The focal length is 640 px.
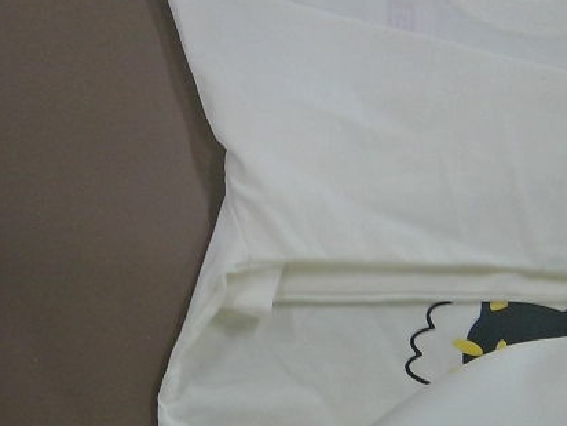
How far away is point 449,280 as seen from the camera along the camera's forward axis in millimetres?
398

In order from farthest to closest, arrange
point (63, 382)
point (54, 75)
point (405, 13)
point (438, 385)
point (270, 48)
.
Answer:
1. point (405, 13)
2. point (270, 48)
3. point (54, 75)
4. point (63, 382)
5. point (438, 385)

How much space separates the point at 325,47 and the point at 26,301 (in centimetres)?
23.2

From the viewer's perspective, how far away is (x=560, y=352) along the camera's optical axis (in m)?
0.339

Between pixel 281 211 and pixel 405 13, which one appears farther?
pixel 405 13

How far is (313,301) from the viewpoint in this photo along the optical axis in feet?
1.240

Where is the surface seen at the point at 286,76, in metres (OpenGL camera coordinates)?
(0.002, 0.082, -0.395)

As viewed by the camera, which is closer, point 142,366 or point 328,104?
point 142,366

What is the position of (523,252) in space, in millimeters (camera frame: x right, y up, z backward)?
(151, -26, -412)

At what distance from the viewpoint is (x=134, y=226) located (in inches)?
14.17

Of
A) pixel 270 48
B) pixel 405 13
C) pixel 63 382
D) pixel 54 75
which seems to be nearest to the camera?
pixel 63 382

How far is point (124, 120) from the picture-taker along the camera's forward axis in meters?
0.369

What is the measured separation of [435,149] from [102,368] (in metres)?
0.240

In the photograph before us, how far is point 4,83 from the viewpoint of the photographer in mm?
356

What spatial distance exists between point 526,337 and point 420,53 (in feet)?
0.624

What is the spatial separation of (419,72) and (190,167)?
0.158 m

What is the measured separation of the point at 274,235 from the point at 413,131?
111 mm

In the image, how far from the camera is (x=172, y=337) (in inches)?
13.98

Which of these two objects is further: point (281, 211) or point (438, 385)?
point (281, 211)

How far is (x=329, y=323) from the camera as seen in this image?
0.378 m

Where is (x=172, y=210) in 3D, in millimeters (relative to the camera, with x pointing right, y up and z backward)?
(-64, 2, -367)

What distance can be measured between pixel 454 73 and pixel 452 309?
0.150m

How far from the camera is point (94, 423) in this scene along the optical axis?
1.104 ft
